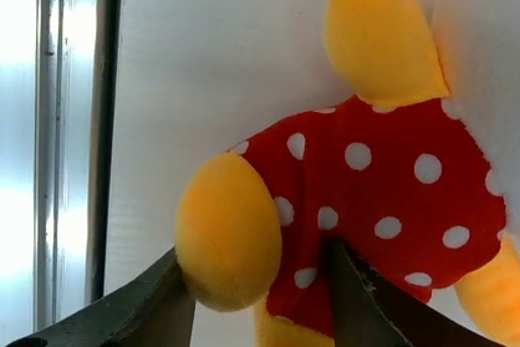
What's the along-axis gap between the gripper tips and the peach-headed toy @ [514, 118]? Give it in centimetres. The peach-headed toy @ [514, 118] is 1.1 cm ahead.
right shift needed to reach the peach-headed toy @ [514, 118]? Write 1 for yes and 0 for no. 1
